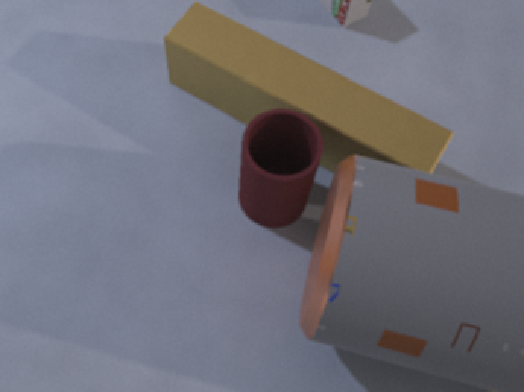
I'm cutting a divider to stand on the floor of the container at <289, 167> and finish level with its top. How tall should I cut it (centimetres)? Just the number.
4.9
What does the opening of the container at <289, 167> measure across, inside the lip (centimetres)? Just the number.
2.9
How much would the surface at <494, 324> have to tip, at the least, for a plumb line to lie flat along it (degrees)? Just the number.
51
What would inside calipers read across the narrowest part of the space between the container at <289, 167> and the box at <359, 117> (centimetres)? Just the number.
1.0
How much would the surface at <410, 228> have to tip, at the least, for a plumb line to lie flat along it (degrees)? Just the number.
88
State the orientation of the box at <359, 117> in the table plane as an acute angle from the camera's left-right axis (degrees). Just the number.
31
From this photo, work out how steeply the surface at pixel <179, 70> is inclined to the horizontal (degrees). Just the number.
90
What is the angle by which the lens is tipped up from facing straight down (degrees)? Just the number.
24
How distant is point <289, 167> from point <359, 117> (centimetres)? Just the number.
4.2
